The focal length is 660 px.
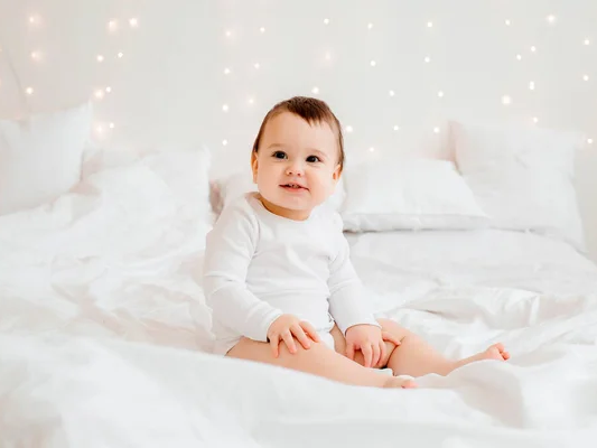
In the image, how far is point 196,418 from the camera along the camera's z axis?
0.70 m

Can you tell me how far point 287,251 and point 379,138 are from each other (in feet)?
5.04

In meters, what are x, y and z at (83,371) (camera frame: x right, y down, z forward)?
(-0.23, 0.16, 0.71)

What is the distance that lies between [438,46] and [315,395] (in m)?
2.15

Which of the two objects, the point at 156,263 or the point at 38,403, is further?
the point at 156,263

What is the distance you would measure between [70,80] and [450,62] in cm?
146

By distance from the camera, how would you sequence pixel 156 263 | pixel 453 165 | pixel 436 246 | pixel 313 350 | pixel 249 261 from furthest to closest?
pixel 453 165 > pixel 436 246 > pixel 156 263 > pixel 249 261 > pixel 313 350

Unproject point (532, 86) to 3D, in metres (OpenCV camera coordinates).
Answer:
(0.94, -0.55, 2.63)

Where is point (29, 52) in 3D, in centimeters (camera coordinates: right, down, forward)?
(-99, -63, 245)

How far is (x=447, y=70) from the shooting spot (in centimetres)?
261

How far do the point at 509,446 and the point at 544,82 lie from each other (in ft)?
7.48

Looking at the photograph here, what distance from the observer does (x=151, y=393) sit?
0.71 m

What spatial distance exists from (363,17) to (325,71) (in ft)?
0.84

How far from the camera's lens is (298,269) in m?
1.16

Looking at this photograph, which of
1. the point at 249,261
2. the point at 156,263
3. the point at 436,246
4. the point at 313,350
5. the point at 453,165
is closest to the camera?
the point at 313,350

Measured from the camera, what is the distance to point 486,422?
0.70 m

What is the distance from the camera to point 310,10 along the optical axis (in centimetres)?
253

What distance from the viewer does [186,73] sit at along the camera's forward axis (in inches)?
98.3

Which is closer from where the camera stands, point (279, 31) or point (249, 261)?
point (249, 261)

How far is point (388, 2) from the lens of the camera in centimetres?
256

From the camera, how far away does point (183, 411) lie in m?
0.70

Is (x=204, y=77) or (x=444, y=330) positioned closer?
(x=444, y=330)

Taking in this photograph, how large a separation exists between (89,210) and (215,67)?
868 mm
